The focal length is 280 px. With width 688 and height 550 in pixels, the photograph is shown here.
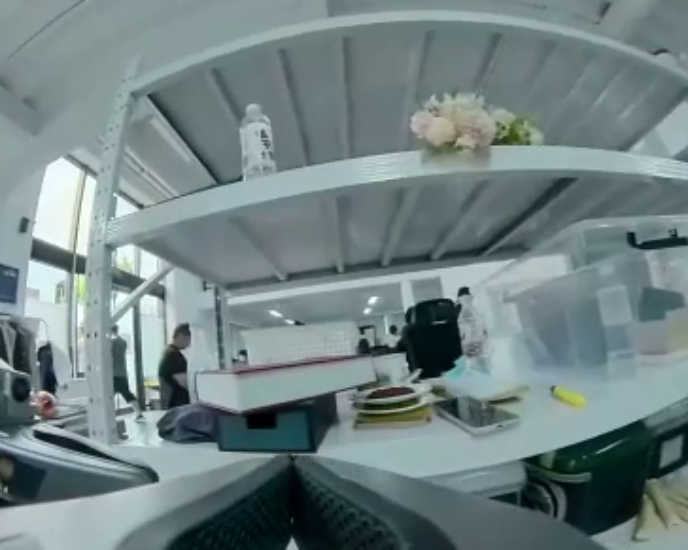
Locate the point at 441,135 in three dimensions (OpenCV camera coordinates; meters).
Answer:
(0.152, -0.215, 0.425)

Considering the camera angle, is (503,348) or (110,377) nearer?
(110,377)

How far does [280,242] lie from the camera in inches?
28.29

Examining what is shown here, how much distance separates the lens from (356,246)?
32.77 inches

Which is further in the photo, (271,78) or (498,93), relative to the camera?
(498,93)

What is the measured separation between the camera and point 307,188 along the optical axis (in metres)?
0.441

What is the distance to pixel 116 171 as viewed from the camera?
1.574 ft

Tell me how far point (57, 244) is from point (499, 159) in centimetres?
507.5

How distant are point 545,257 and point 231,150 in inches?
37.36

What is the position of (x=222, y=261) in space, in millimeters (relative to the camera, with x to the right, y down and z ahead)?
(-342, -44, 763)

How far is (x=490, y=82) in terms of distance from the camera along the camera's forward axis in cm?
77.6

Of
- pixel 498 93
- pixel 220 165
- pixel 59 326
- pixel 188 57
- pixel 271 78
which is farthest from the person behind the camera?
pixel 59 326

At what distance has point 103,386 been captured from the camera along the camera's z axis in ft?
1.179

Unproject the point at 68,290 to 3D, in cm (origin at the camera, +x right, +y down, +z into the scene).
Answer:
(-407.7, 9.3, 311.5)

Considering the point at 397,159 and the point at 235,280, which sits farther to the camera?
the point at 235,280

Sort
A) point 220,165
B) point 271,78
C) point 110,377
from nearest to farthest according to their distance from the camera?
point 110,377 < point 271,78 < point 220,165

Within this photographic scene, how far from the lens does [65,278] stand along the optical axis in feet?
10.115

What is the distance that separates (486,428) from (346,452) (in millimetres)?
189

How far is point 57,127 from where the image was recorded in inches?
48.11

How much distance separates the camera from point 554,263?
53.5 centimetres

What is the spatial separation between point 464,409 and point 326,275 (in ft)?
2.293

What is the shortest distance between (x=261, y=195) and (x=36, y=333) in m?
3.712

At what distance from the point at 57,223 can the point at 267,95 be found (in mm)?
4588
